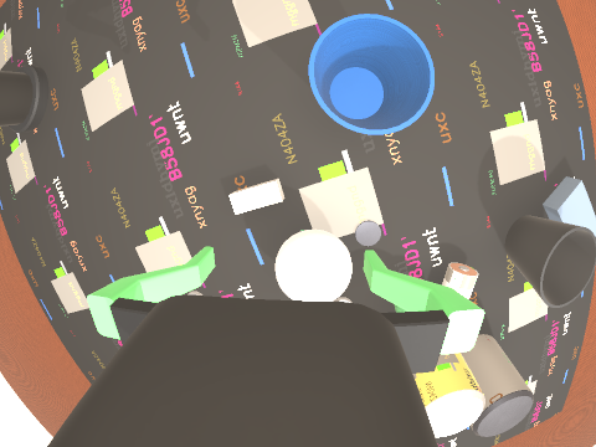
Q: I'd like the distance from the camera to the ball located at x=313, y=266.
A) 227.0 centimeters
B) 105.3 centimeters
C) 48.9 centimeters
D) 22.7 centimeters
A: D
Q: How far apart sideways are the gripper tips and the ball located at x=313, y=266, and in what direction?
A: right 1.1 centimeters
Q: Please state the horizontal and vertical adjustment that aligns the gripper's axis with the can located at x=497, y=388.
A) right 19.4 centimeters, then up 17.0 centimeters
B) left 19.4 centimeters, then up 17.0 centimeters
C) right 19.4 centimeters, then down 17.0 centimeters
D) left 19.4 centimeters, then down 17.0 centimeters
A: C
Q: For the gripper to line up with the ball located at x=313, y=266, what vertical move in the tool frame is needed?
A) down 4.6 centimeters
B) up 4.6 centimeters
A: A
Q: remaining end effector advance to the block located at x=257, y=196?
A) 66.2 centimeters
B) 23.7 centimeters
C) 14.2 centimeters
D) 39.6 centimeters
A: C
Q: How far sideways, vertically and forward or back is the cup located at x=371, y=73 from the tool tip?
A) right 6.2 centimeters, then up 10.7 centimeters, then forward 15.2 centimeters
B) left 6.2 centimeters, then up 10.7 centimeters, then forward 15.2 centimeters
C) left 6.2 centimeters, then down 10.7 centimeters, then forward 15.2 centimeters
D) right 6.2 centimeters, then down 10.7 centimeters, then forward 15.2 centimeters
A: A
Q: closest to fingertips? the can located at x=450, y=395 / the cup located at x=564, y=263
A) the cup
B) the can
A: B
